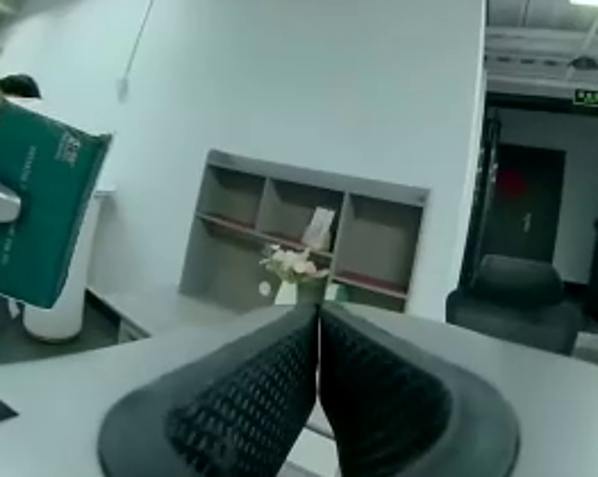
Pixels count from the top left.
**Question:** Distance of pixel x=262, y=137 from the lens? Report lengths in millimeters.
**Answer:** 1412 mm.

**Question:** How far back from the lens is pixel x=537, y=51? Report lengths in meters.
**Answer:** 2.350 m.

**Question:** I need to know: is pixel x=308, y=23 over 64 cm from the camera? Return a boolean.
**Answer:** True

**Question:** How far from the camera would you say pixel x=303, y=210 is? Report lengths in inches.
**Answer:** 52.1 in.

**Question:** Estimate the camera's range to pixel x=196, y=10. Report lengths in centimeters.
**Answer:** 160.7 cm.

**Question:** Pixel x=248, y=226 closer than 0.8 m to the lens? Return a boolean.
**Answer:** False

